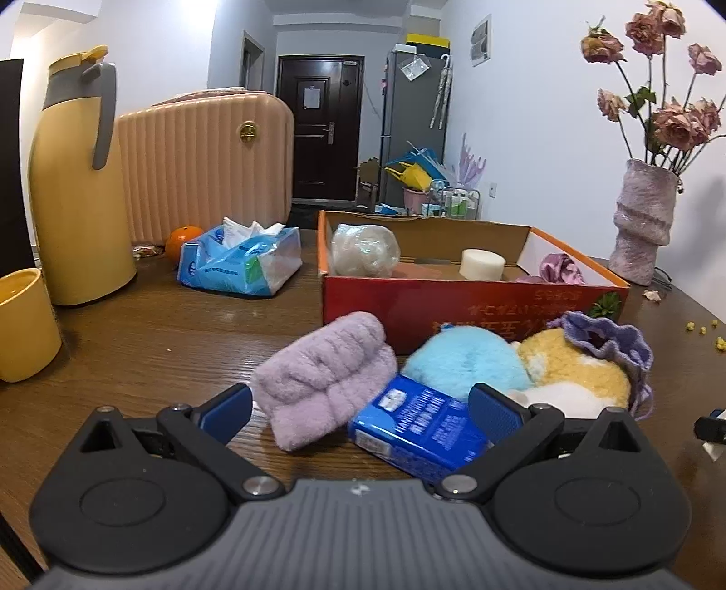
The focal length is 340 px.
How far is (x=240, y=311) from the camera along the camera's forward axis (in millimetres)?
328

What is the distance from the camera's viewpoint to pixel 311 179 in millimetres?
4453

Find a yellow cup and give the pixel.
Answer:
[25,325]

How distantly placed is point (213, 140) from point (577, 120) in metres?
1.214

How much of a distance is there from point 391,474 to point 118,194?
0.414 meters

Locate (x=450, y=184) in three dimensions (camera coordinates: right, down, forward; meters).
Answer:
(0.614, -0.812, 2.183)

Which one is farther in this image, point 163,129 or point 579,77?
point 579,77

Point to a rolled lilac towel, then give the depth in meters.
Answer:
[325, 379], 0.195 meters

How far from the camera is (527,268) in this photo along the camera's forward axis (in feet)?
1.567

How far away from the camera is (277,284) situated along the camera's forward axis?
37.1 cm

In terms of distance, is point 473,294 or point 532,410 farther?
point 473,294

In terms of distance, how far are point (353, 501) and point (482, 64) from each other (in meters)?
2.446

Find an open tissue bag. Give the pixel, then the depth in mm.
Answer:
[240,261], 352 mm

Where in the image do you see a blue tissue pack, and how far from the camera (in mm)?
(419, 430), 175 mm

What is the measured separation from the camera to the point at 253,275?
1.135 feet

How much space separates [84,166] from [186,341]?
23.5cm

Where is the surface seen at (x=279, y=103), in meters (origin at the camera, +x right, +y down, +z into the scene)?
(-0.116, -0.281, 0.410)

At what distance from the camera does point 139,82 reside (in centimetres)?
189.6

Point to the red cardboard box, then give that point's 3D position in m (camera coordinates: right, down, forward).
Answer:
(472, 304), at (0.088, 0.001, 0.262)

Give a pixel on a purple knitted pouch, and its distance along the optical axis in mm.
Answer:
(603, 341), 196 mm

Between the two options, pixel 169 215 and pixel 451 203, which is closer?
pixel 169 215

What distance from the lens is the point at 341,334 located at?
0.684ft

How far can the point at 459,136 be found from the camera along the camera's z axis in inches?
90.86
